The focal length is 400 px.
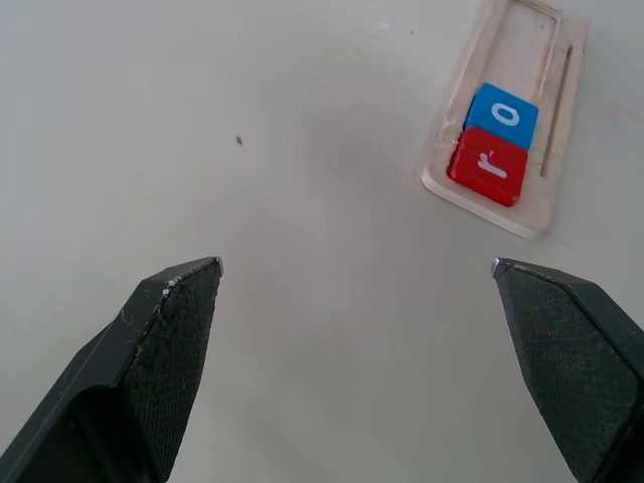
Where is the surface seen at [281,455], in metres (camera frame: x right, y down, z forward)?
(-0.011, 0.056, 0.104)

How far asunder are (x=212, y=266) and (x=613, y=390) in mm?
81

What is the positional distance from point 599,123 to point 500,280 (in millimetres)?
164

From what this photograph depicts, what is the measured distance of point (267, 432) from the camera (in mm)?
104

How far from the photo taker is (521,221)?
0.556ft

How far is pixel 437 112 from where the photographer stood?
18.9 cm

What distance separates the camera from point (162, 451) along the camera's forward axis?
0.219 ft

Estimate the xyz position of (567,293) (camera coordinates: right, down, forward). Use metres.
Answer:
(0.045, 0.009, 0.073)

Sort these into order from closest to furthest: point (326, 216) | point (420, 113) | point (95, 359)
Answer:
point (95, 359) → point (326, 216) → point (420, 113)

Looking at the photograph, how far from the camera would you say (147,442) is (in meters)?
0.062

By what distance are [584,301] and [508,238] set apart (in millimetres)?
99

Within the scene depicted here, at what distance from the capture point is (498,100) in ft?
0.628

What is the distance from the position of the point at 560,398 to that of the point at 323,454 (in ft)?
0.213

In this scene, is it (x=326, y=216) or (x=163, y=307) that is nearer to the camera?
(x=163, y=307)

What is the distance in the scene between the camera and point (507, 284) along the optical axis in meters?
0.095

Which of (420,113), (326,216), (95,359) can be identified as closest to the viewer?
(95,359)

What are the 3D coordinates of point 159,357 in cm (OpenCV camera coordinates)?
(-2.7, 1.9, 6.6)

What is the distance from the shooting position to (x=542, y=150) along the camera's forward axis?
7.40 inches

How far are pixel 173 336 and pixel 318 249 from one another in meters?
0.078

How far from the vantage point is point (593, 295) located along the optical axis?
0.236 ft

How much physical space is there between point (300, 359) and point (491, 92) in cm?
15.9

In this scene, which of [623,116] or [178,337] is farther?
[623,116]

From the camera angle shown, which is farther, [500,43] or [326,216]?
[500,43]
